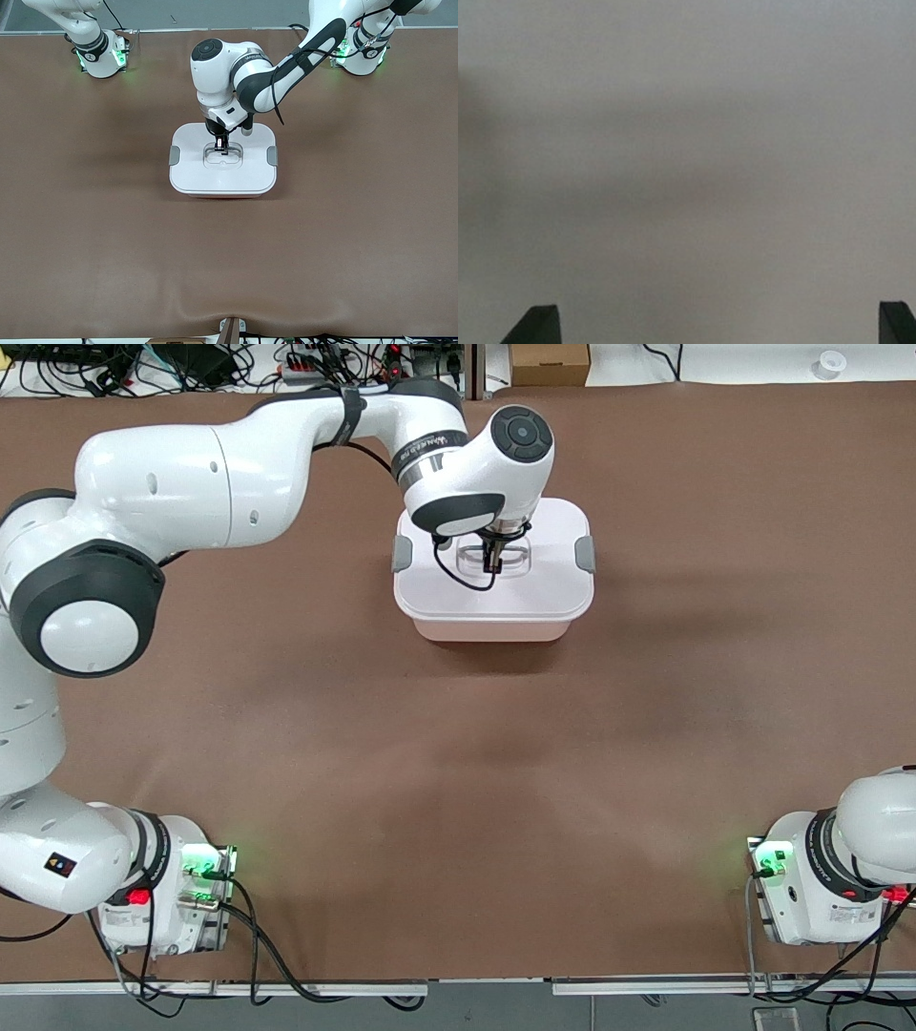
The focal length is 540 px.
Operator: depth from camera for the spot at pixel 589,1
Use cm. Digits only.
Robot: 60.4
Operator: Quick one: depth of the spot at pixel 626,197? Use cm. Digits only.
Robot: 66.1
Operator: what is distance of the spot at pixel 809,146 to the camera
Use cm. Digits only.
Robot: 61.3
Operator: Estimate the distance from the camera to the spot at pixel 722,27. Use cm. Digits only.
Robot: 59.1
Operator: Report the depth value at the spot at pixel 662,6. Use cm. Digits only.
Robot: 59.4
